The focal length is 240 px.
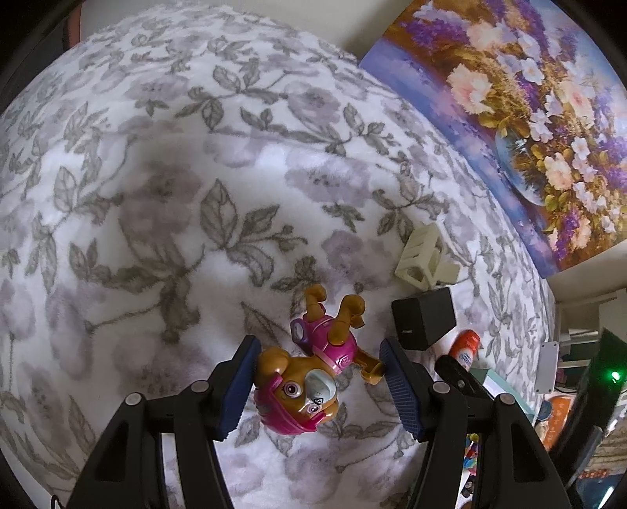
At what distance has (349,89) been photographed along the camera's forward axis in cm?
23.1

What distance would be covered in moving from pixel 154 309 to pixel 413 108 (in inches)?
15.69

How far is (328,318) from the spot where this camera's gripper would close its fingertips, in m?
0.03

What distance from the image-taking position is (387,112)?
9.69 inches

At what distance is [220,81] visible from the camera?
166 millimetres

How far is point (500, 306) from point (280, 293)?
30.1 centimetres

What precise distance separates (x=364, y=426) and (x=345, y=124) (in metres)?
0.28

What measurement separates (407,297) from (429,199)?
11.4 centimetres

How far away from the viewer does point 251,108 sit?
0.568 feet

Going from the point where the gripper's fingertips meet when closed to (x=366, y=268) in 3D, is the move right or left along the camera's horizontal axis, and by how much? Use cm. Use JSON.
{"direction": "right", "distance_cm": 3.8}

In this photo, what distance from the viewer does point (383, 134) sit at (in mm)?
231

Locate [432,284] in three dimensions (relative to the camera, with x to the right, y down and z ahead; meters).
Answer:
(0.093, 0.007, 0.180)

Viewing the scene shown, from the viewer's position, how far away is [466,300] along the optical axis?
22.7 centimetres

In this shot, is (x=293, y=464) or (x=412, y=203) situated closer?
(x=293, y=464)

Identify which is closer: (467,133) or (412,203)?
(412,203)

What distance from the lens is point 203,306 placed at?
134 millimetres

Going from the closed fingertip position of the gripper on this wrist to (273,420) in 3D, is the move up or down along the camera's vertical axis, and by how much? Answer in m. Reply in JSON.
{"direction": "down", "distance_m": 0.026}

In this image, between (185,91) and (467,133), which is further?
(467,133)

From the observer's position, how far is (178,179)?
5.46 inches

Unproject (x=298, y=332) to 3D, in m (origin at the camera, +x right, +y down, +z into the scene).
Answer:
(-0.009, 0.027, 0.113)

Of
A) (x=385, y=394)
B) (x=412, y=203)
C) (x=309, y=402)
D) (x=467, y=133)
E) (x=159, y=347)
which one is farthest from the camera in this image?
(x=467, y=133)

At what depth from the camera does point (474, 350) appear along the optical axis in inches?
6.75

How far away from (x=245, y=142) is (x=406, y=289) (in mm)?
175

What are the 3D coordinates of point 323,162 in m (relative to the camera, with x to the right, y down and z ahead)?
(0.004, -0.090, 0.176)

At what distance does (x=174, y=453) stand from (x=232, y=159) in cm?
21.1

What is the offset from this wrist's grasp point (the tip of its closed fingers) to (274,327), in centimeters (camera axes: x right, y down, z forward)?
(-2.7, -0.2, 1.8)

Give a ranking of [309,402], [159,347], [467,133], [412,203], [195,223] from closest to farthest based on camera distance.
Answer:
[309,402] < [159,347] < [195,223] < [412,203] < [467,133]
